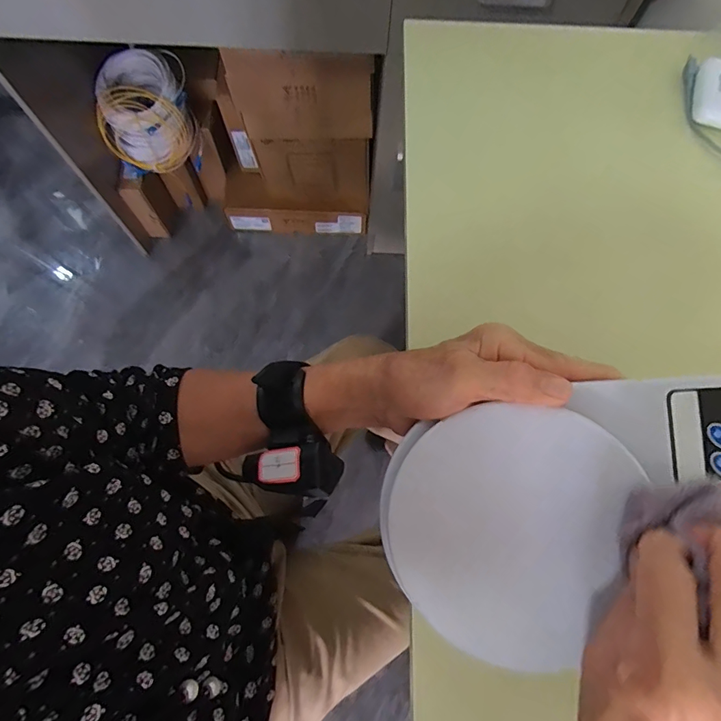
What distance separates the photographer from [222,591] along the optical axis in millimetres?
292

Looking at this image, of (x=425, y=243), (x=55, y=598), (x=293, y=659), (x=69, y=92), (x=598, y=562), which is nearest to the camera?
(x=55, y=598)

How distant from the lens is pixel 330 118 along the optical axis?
857 millimetres

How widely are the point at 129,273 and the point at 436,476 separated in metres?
1.223

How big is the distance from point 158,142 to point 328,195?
1.295 feet

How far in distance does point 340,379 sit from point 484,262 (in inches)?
6.35

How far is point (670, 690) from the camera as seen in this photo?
0.155m

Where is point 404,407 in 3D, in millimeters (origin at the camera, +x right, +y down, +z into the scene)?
(26, 28, 268)

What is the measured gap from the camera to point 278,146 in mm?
966

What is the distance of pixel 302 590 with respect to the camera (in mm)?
501

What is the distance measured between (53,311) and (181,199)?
426 mm

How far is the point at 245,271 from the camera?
3.879ft

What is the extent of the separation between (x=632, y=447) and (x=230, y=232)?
3.787 ft

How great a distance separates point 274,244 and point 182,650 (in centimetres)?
108.1

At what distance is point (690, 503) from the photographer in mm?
217

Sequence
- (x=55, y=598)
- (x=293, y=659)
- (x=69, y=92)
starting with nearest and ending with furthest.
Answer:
(x=55, y=598) → (x=293, y=659) → (x=69, y=92)

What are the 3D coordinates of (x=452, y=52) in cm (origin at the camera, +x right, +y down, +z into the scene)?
(8.6, -29.0, 42.0)

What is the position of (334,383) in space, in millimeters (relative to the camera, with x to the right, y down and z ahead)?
(-17, 15, 301)

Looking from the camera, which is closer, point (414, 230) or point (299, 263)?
point (414, 230)

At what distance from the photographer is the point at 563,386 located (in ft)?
0.806

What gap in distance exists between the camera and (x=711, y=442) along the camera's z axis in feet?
0.793

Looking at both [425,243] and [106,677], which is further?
[425,243]

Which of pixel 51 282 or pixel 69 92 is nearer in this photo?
pixel 69 92
